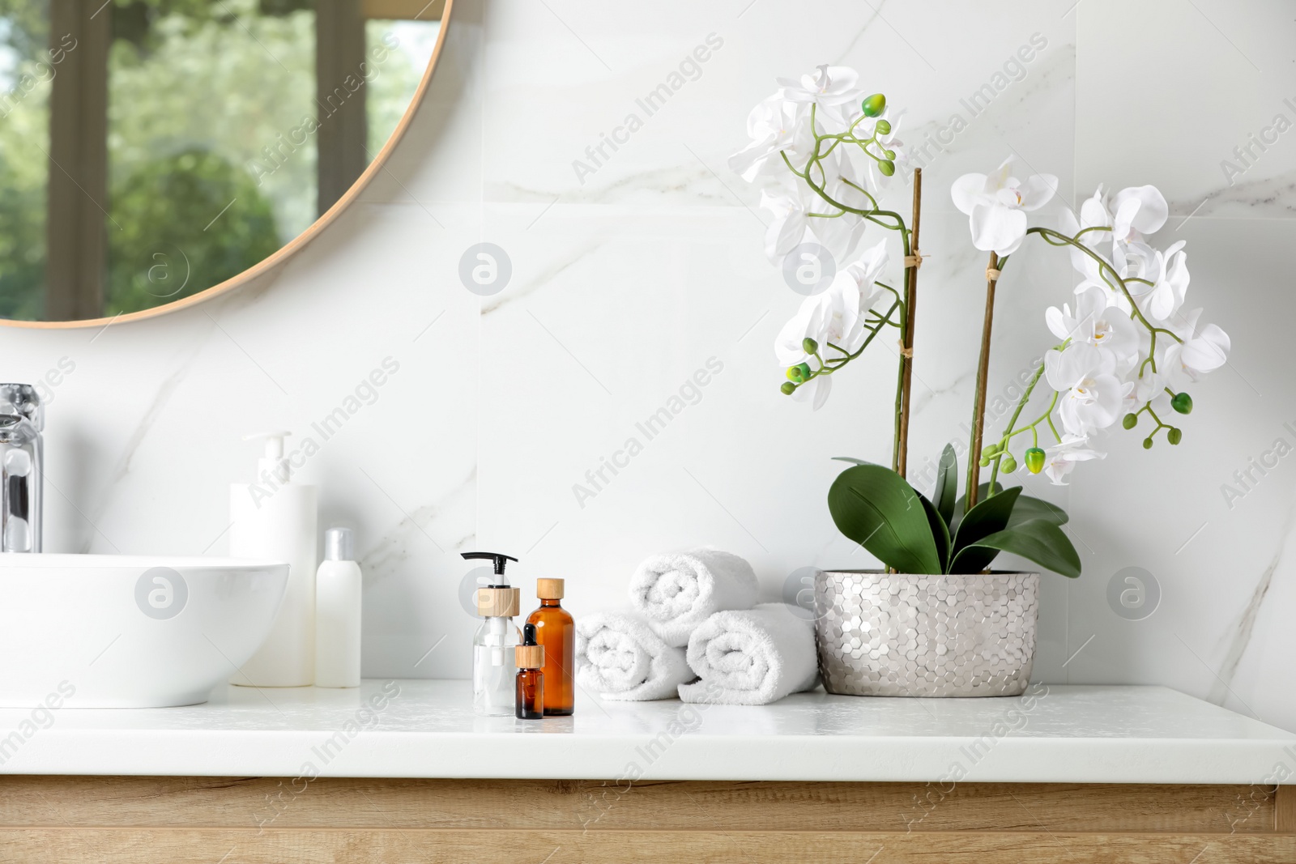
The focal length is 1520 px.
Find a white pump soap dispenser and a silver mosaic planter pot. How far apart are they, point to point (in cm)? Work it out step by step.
White pump soap dispenser: at (289, 540), depth ≈ 152.4 cm
Silver mosaic planter pot: at (926, 632), depth ≈ 144.9 cm
Offset in the image plane ≈ 62.8 cm
Depth offset = 152.4 - 144.9 = 7.5 cm
Total distance = sqrt(offset in the image plane^2 + depth offset^2) = sqrt(62.8^2 + 7.5^2) = 63.2 cm
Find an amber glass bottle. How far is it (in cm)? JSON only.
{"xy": [555, 648], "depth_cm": 138.2}
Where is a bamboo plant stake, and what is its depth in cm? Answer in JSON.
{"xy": [909, 319], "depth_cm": 150.7}
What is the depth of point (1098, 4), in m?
1.662
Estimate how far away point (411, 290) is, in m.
1.633
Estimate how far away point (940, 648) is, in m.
1.449
